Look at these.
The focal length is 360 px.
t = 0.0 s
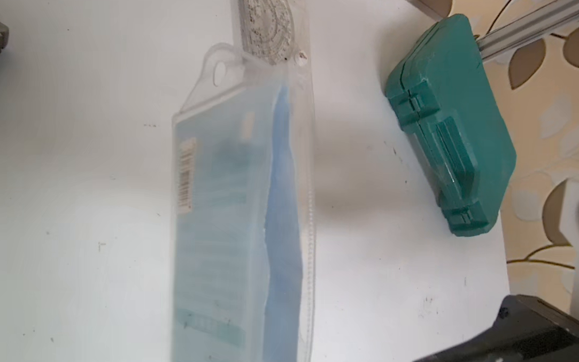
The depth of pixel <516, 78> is 72.6 cm.
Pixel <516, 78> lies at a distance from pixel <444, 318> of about 50.2 cm.
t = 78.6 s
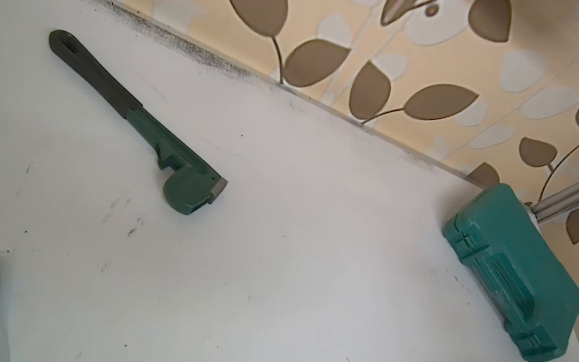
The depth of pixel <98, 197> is 33.6 cm.
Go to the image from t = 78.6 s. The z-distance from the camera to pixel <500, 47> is 54.4 cm.
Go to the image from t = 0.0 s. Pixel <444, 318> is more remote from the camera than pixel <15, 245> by 26.8 cm.
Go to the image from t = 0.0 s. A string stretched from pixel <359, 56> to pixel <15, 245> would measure 38.3 cm.
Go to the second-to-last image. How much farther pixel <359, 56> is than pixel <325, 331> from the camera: 12.2 cm.
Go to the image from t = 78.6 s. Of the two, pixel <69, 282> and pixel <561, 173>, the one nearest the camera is pixel <69, 282>.
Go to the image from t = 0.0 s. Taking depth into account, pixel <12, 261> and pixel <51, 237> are 2.2 cm apart.
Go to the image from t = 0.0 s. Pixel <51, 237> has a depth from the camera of 21.0 cm.
